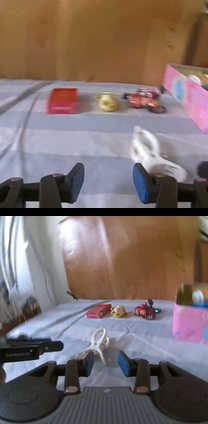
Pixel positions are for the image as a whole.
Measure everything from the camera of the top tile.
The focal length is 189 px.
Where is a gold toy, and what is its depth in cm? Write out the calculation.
Pixel: (108, 103)
Endpoints: (97, 102), (117, 102)
Apparent size = 117 − 97 = 20 px
True size ≈ 3.5 cm
Distance = focal length × true size / apparent size = 189 × 3.5 / 20 = 33.1 cm
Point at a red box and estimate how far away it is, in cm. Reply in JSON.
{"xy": [62, 100], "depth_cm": 31.8}
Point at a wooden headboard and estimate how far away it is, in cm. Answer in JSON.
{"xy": [74, 24], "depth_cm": 43.1}
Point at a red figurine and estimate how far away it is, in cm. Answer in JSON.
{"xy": [144, 100], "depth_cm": 35.1}
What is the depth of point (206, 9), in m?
0.440
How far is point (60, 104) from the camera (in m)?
0.312
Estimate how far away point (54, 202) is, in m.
0.072
